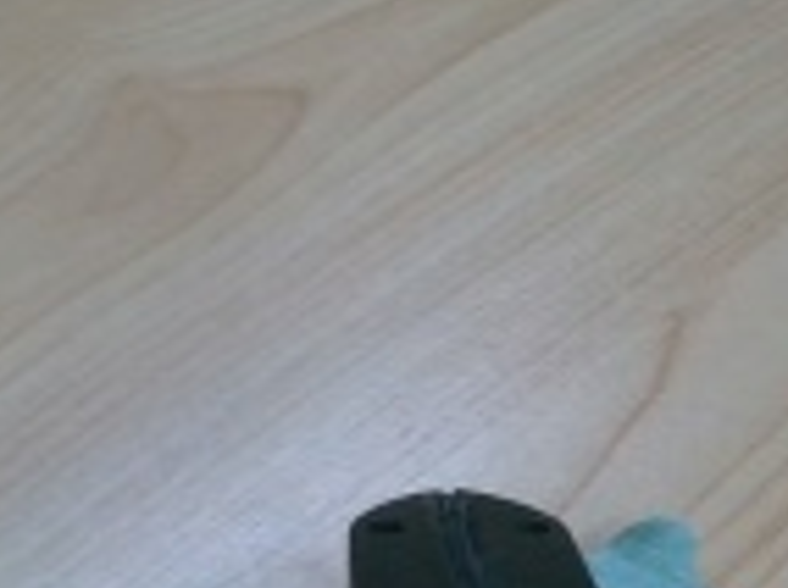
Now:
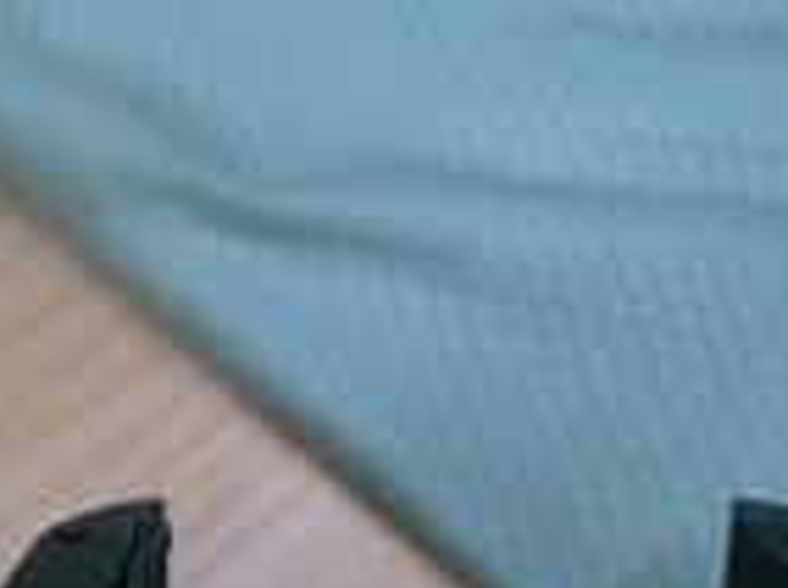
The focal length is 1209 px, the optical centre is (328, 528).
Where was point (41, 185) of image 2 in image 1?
out of view
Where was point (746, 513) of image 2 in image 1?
on the gripper
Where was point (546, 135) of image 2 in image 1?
out of view
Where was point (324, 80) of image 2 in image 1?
out of view
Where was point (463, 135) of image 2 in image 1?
out of view
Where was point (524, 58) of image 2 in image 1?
out of view
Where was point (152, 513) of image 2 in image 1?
on the gripper
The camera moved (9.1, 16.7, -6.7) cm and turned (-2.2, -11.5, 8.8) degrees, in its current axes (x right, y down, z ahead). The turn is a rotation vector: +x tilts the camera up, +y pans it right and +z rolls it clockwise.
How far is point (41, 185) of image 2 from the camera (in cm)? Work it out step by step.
Match in image 1: out of view, so can't triangulate
Estimated depth ≈ 14.7 cm
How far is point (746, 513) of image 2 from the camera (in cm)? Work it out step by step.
Match in image 1: it moves with the camera, so can't triangulate
Estimated depth ≈ 8.9 cm
